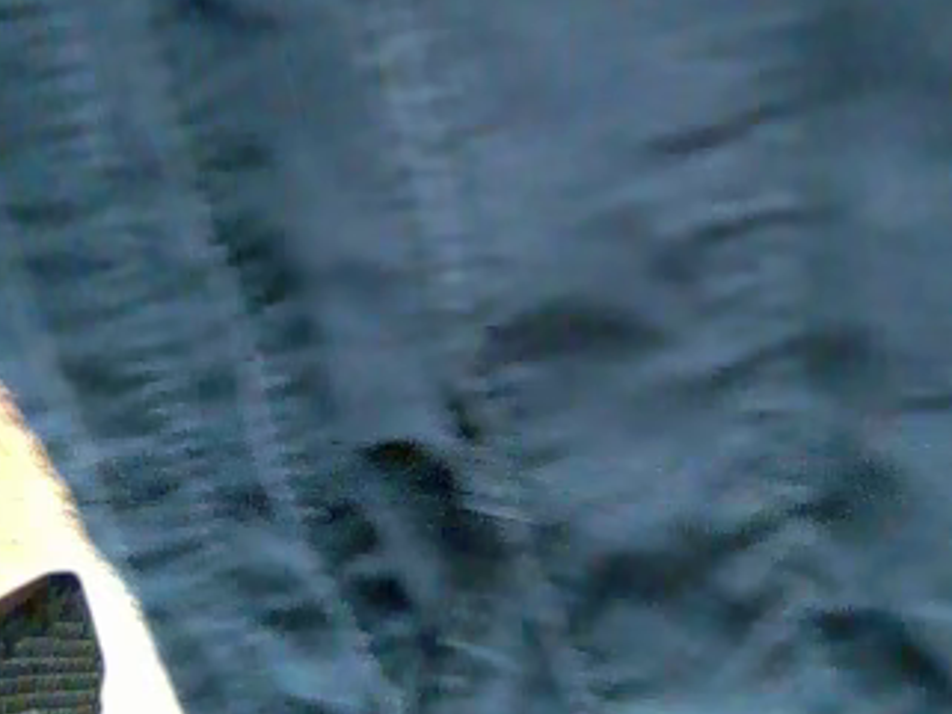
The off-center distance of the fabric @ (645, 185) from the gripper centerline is 10 mm right.
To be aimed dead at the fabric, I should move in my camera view up.
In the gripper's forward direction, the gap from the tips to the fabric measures 54 mm.
